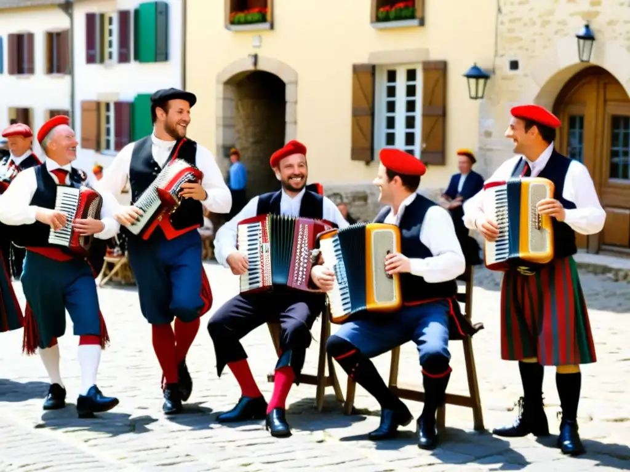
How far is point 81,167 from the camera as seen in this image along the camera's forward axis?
2553 cm

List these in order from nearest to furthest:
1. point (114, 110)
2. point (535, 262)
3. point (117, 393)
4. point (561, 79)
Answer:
point (535, 262) < point (117, 393) < point (561, 79) < point (114, 110)

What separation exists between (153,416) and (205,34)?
15502 mm

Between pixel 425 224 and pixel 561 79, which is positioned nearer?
pixel 425 224

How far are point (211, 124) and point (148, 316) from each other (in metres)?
15.0

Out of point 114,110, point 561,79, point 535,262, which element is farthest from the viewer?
point 114,110

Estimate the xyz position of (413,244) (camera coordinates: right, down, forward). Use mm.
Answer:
(484, 41, 5871)

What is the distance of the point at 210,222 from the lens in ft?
55.4

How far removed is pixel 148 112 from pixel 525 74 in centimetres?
1005

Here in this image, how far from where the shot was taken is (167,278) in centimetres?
653

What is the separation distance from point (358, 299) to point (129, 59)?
1852cm

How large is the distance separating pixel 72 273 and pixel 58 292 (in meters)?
0.13

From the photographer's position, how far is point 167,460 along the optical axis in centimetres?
548

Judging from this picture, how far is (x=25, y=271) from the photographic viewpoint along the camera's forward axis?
6.55 metres

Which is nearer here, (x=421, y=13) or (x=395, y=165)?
(x=395, y=165)

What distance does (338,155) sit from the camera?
61.4 feet

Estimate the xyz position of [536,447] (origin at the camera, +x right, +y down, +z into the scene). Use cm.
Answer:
(106, 101, 570)

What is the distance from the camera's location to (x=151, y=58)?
22.6 m

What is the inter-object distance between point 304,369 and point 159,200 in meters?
1.96

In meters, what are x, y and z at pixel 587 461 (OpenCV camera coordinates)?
(1.23, 1.02, 5.42)

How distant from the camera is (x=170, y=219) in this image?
21.1 feet

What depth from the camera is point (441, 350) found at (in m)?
5.66

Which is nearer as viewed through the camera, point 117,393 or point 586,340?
point 586,340
